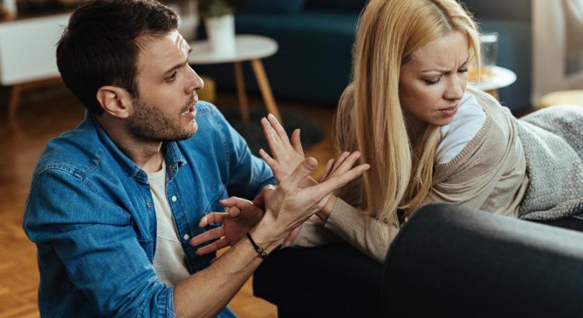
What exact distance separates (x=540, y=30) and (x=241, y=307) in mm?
2585

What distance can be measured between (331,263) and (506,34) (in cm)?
302

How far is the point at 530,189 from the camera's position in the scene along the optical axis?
5.17ft

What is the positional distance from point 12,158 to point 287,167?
2986mm

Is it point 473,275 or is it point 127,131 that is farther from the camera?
point 127,131

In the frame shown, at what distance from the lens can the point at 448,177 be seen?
1452 millimetres

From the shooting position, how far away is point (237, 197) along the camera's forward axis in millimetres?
1690

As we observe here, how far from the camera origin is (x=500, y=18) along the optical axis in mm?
4551

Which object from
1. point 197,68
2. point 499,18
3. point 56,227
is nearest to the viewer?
point 56,227

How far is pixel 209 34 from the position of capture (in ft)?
14.0

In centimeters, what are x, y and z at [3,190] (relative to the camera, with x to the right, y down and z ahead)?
(-129, 14, 358)

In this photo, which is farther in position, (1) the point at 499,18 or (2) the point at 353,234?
(1) the point at 499,18

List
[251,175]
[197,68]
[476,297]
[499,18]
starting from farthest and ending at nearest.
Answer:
[197,68]
[499,18]
[251,175]
[476,297]

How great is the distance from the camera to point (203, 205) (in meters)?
1.62

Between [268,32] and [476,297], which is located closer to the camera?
[476,297]

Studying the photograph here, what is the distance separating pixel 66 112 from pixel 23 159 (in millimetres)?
1045

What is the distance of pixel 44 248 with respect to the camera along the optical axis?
142 cm

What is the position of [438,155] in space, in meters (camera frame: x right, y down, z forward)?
(0.27, -0.01, 1.48)

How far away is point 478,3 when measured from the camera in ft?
15.1

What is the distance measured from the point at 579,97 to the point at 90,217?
7.21 feet

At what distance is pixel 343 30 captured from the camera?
14.9 ft

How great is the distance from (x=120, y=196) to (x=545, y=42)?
131 inches

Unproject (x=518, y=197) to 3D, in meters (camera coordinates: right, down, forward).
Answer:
(0.45, 0.08, 1.58)
